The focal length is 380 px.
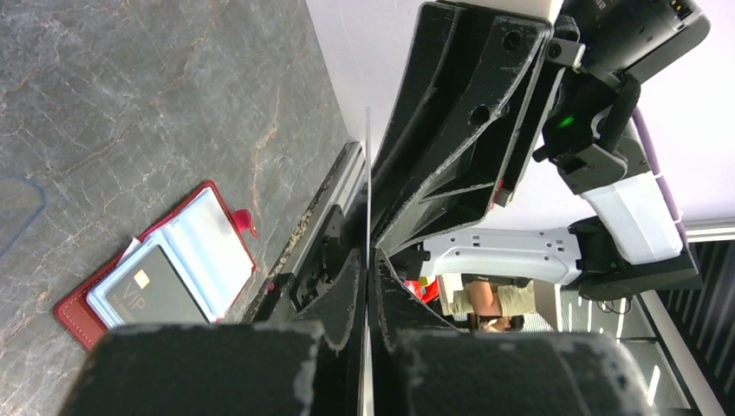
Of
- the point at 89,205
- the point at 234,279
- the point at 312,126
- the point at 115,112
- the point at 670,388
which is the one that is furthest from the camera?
the point at 670,388

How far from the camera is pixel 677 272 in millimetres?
401

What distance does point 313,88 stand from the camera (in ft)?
1.901

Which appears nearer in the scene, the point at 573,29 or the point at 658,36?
the point at 573,29

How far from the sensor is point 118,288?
237 millimetres

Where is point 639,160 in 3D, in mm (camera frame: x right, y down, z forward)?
(211, -39, 296)

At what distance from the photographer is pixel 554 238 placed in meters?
0.465

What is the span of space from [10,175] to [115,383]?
243 mm

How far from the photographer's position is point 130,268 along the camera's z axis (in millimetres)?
247

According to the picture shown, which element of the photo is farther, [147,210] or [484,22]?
[147,210]

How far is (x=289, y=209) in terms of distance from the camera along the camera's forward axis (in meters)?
0.473

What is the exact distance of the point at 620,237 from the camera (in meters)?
0.392

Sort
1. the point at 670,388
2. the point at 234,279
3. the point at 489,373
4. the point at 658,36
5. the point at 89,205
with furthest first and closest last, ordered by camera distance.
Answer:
the point at 670,388
the point at 234,279
the point at 89,205
the point at 658,36
the point at 489,373

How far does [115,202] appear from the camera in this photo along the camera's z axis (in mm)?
253

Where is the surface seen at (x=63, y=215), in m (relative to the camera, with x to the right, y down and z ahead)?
(-0.184, 0.003, 0.220)

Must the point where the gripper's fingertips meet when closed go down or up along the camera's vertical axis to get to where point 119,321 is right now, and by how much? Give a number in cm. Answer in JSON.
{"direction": "down", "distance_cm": 5.2}

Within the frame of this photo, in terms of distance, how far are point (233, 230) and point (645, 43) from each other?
344 mm

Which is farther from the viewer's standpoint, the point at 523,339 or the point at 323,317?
the point at 323,317

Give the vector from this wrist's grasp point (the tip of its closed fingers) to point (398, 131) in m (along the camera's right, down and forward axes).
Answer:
(0.014, -0.055, 0.027)

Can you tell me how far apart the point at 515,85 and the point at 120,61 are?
27.1 centimetres

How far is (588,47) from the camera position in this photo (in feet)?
0.715

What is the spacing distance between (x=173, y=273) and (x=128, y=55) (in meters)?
0.164

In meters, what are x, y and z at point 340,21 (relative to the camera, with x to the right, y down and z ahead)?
(-0.056, -0.314, 0.621)

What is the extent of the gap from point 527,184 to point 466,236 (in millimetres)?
323

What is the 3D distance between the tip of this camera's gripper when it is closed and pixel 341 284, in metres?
0.047

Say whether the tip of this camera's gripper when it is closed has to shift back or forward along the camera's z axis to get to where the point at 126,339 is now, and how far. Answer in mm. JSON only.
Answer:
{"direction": "back", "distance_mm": 117}
